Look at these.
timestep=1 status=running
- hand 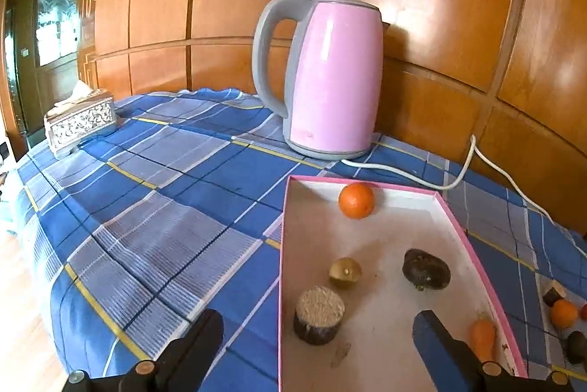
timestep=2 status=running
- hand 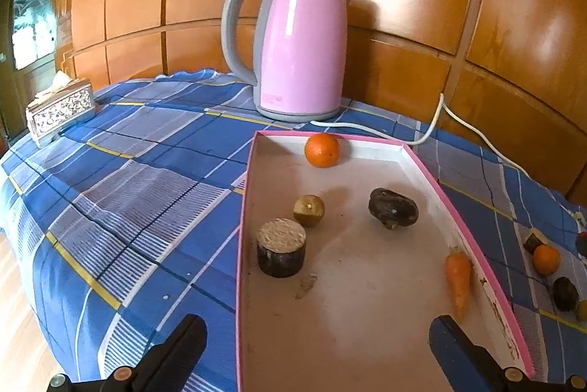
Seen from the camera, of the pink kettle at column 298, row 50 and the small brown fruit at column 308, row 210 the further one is the pink kettle.
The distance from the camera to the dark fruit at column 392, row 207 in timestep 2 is 21.9 cm.
